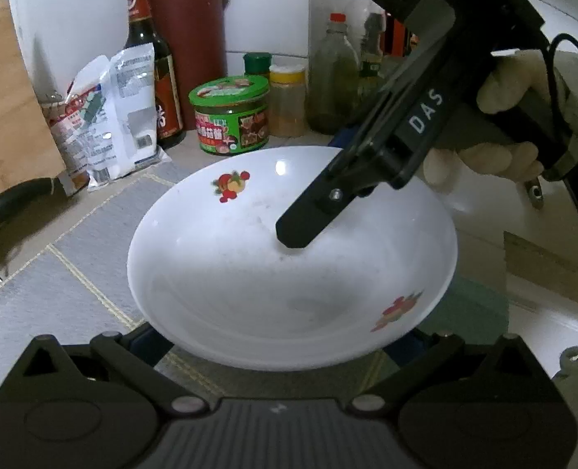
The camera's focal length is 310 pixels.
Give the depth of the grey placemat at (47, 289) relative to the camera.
21.5 centimetres
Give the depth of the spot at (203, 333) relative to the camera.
12.3 centimetres
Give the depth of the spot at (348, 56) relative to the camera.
35.9 centimetres
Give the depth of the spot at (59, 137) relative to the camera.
28.6 centimetres
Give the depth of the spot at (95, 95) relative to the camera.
27.3 centimetres
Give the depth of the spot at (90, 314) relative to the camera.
20.2 centimetres
